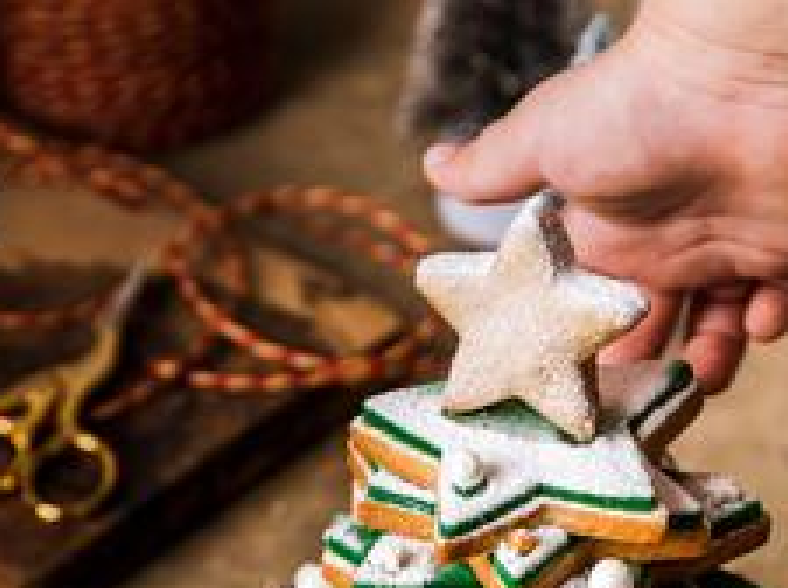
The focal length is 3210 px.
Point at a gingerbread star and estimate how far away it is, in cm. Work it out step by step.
Position in the image: (530, 320)
Edges: (502, 243), (579, 442)
Apparent size = sqrt((579 - 502)**2 + (442 - 243)**2) = 213 px
Physical size ~ 4.5 cm
Distance = focal length * physical size / apparent size = 3210 * 4.5 / 213 = 67.8 cm
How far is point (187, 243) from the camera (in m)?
0.996
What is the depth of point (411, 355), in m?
0.975
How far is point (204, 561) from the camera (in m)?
0.925
